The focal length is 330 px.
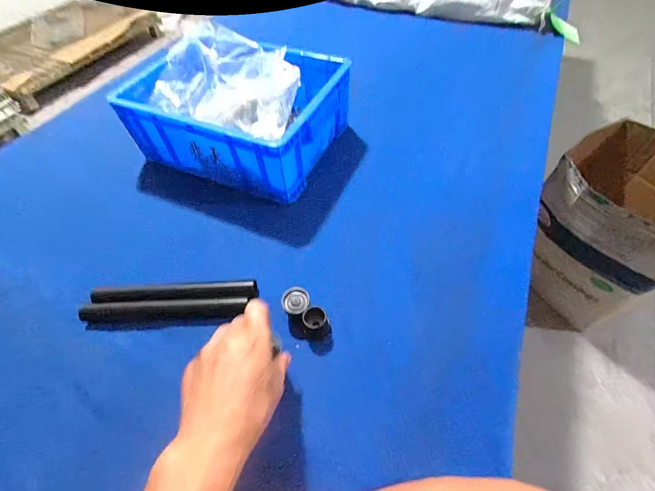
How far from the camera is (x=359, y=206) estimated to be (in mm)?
556

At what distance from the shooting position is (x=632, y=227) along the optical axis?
0.762 meters

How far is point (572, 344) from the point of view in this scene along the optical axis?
39.77 inches

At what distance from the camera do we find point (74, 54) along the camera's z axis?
1.996 metres

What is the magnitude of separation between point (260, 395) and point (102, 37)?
2763 mm

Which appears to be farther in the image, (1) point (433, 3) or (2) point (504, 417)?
(1) point (433, 3)

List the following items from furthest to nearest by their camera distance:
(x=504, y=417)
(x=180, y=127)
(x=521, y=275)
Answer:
1. (x=180, y=127)
2. (x=521, y=275)
3. (x=504, y=417)

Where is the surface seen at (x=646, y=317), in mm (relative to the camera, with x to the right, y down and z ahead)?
(895, 202, 932)

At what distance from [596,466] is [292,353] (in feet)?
3.249

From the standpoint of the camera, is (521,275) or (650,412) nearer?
(521,275)

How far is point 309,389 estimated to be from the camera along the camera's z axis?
390mm

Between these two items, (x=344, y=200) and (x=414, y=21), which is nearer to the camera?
(x=344, y=200)

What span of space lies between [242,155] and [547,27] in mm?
801

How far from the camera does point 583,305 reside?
1.017m

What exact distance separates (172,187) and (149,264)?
147 millimetres

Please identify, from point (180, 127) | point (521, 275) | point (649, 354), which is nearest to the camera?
point (521, 275)

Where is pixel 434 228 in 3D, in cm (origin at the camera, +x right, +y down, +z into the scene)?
(16.3, -2.5, 50.6)

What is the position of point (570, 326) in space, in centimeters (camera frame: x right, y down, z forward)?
(80.6, 26.7, 110.0)

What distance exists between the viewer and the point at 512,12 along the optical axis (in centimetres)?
80.6

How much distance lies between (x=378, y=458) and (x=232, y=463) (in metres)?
0.186

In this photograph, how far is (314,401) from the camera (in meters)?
0.385

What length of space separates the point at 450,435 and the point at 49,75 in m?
2.621

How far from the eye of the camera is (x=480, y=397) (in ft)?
1.281
